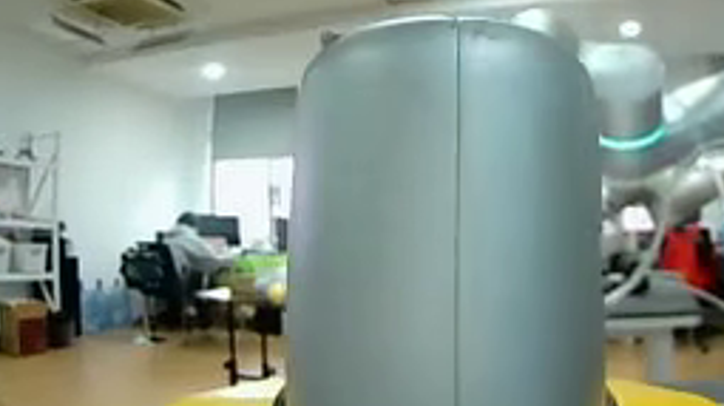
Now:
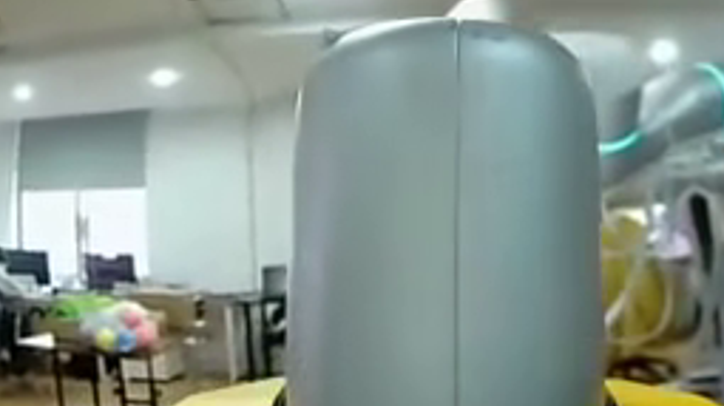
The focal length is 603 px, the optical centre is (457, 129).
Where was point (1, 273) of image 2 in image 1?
[192, 236]
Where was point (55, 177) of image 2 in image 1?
[248, 147]
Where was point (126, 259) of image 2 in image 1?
hidden
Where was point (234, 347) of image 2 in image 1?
hidden
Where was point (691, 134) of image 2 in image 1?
[721, 130]
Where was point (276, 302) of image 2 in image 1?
hidden
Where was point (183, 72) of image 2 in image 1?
hidden
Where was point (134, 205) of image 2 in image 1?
hidden
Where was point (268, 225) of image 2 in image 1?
hidden
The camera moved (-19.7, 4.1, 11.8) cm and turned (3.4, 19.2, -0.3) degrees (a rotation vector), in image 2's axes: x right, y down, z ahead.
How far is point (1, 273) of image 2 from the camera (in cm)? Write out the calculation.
Same point in image 1: (192, 236)
Lens distortion: too large to triangulate
Depth ≈ 360.3 cm
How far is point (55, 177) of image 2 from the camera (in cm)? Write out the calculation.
Same point in image 1: (248, 147)
Lens distortion: too large to triangulate
Depth ≈ 441.7 cm
